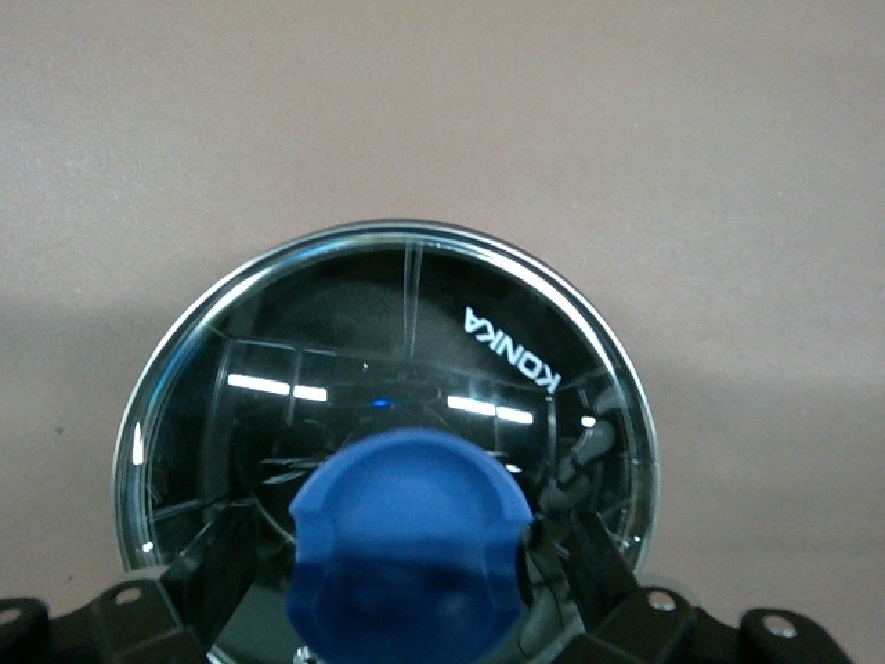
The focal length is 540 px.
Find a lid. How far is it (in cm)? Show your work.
Position in the image: (361, 331)
Endpoints: (115, 500), (626, 358)
Apparent size = sqrt((626 - 115)^2 + (500 - 358)^2) = 530 px
Real size ≈ 16.3 cm
Distance from the camera = focal length * real size / apparent size = 540 * 16.3 / 530 = 16.6 cm
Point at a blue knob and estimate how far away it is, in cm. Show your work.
Position in the image: (410, 519)
Endpoints: (296, 546), (517, 546)
Apparent size = 517 - 296 = 221 px
Real size ≈ 5.3 cm
Distance from the camera = focal length * real size / apparent size = 540 * 5.3 / 221 = 13.0 cm
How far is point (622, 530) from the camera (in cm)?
17.5
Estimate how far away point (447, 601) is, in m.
0.129
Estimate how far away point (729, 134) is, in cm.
26.4
